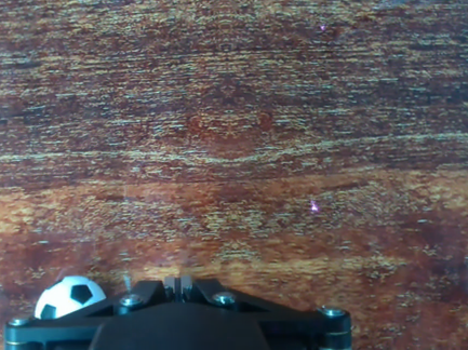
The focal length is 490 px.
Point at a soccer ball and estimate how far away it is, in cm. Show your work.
Pixel: (74, 294)
Endpoints: (36, 307), (95, 284)
Span in the image = sqrt((95 - 36)**2 + (307 - 284)**2) = 63 px
Real span ~ 2.9 cm
Depth = focal length * real span / span in the image = 490 * 2.9 / 63 = 22.6 cm
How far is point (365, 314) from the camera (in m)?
0.275
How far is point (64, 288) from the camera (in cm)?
23.4
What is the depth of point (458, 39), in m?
0.271
